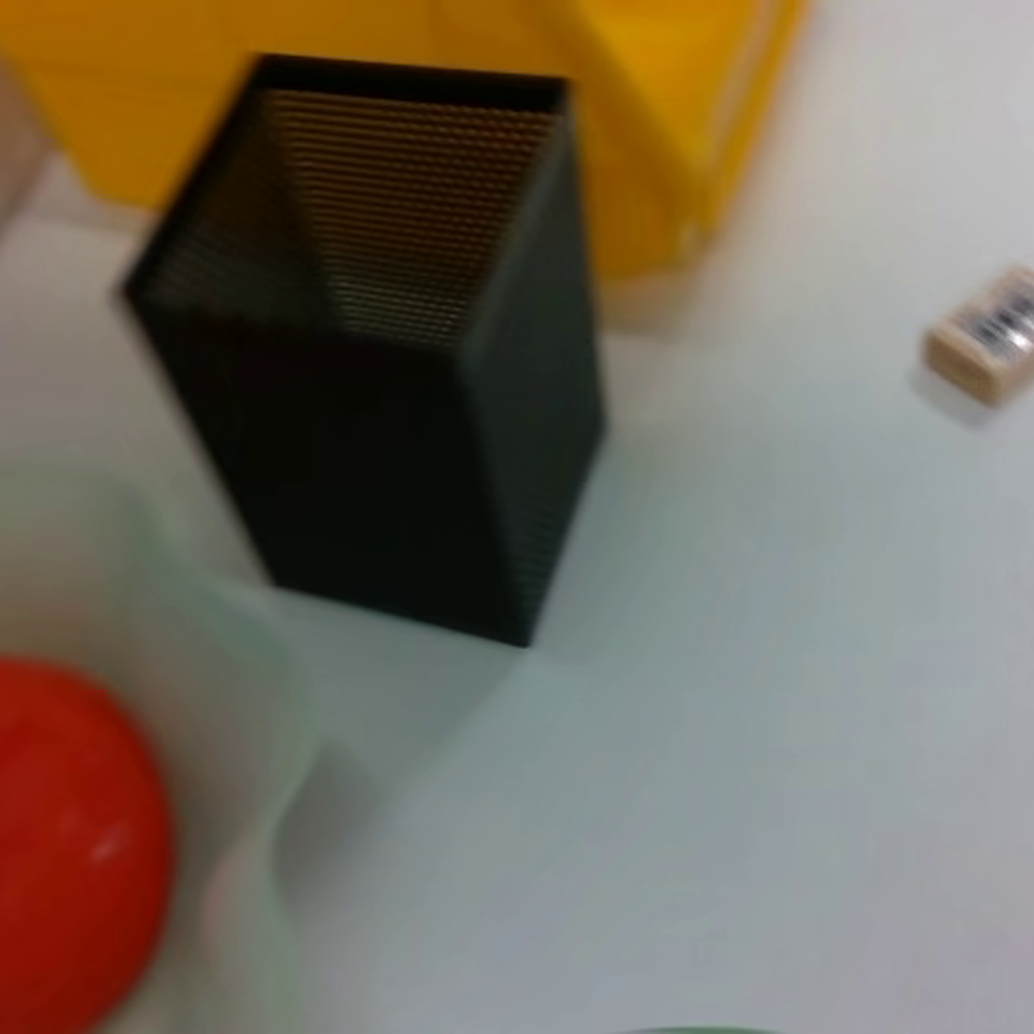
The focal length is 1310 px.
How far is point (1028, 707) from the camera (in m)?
0.289
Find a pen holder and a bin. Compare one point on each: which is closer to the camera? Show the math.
Pen holder: pixel (382, 365), depth ≈ 24.6 cm
Bin: pixel (397, 76), depth ≈ 28.6 cm
Depths: 24.6 < 28.6
Answer: pen holder
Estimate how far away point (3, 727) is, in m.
0.282
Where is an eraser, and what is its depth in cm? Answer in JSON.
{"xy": [1000, 337], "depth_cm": 33.5}
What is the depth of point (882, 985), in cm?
26.2
